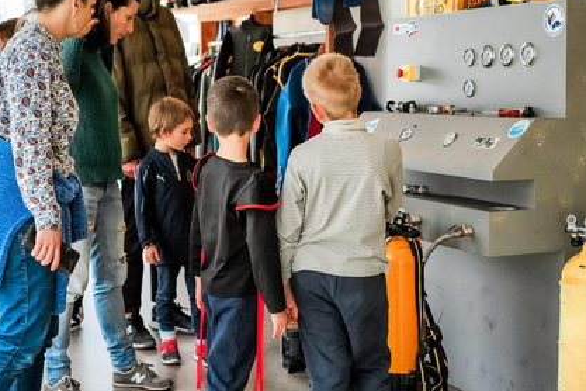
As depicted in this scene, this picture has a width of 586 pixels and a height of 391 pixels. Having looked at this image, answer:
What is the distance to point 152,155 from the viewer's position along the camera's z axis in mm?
4161

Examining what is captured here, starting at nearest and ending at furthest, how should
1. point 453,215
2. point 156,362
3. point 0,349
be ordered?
point 0,349, point 453,215, point 156,362

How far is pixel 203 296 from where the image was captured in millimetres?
2963

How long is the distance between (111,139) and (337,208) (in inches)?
46.7

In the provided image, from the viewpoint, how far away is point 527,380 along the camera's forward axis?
3.66 meters

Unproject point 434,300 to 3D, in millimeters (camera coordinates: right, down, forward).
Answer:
(576, 428, 4168)

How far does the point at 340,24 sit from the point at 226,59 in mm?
1149

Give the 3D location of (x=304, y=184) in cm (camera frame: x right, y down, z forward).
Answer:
(3, -3, 279)

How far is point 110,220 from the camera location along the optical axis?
374cm

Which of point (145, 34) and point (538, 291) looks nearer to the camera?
point (538, 291)

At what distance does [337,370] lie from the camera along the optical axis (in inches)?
111

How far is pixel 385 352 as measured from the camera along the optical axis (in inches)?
113

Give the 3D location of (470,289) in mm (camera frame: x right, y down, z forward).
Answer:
(678, 360, 3941)

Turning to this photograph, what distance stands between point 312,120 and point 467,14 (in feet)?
4.19

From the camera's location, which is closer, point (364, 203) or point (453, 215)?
point (364, 203)

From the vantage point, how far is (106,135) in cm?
362

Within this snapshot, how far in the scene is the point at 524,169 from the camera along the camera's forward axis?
3.31m

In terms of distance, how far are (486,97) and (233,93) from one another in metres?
1.21

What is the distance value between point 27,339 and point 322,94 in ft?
3.48

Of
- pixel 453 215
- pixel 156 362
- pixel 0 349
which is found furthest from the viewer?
pixel 156 362

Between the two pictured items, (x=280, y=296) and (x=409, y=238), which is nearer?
(x=280, y=296)

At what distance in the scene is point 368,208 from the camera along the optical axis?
2785mm

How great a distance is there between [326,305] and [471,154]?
893mm
